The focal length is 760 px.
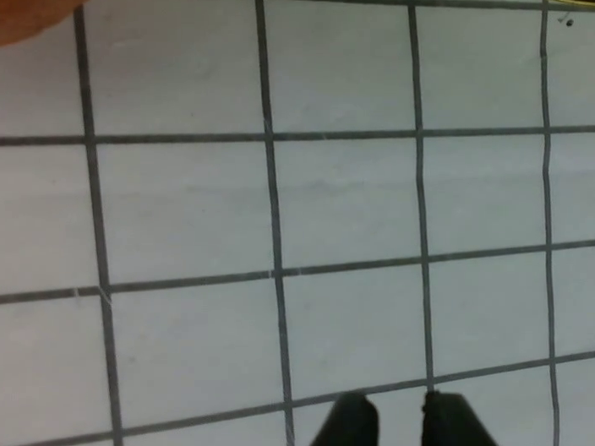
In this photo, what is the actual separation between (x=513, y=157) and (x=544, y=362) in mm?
73

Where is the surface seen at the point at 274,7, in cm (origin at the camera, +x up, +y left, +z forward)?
(6.2, 0.6, 22.4)

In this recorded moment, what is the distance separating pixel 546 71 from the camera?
25.2 cm

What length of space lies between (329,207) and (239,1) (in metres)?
0.063

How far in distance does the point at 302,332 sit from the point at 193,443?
0.146 ft

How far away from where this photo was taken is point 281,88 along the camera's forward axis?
226 millimetres

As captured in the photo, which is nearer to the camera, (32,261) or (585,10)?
(32,261)

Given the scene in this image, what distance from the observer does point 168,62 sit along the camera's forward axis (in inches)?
8.51

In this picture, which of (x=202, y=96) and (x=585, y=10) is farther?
(x=585, y=10)

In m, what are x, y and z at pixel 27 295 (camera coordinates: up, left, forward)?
(-0.019, 0.070, 0.209)

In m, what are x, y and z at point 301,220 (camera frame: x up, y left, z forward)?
(0.001, -0.001, 0.229)

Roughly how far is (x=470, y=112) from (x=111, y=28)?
11.0 centimetres

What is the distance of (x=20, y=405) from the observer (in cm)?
20.9

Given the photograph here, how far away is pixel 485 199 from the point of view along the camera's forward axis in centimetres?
24.7

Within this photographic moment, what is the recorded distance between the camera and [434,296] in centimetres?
24.4

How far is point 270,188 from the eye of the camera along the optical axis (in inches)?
8.91

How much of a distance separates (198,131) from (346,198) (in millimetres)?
48

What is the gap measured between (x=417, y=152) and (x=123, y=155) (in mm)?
88

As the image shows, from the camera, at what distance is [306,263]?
231mm

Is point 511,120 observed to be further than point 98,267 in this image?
Yes

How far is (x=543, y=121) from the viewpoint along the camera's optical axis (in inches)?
9.96
